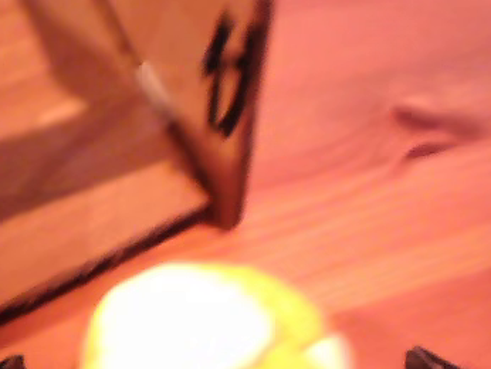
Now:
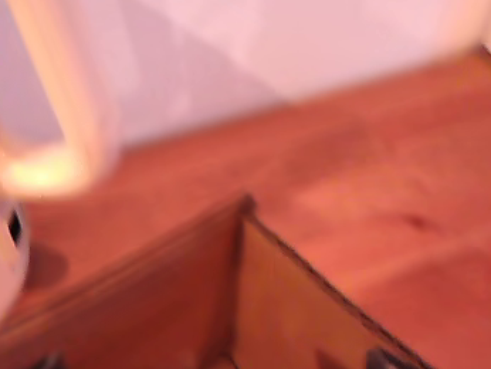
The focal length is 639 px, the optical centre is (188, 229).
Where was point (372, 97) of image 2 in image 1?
out of view
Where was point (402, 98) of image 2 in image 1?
out of view
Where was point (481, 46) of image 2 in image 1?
out of view
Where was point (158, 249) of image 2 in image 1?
out of view
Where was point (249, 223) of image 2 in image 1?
out of view
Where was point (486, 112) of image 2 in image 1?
out of view
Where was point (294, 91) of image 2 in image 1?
out of view
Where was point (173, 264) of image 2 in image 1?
out of view
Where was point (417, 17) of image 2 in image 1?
out of view
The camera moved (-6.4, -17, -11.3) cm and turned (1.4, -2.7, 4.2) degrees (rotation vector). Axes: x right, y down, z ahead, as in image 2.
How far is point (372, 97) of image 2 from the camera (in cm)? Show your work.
In image 1: out of view, so can't triangulate
Estimated depth ≈ 56.9 cm
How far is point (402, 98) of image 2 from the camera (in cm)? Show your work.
In image 1: out of view, so can't triangulate
Estimated depth ≈ 56.7 cm
